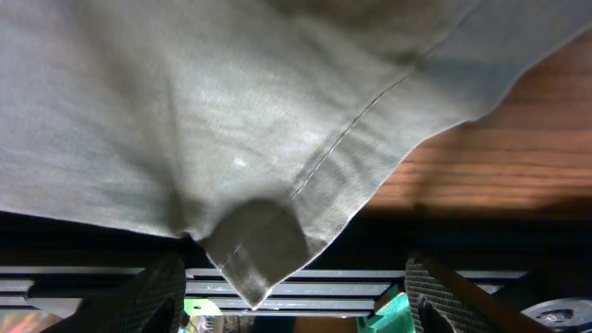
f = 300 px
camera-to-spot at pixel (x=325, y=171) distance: 79 mm
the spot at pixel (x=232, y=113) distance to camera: 69 mm
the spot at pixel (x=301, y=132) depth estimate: 72 mm
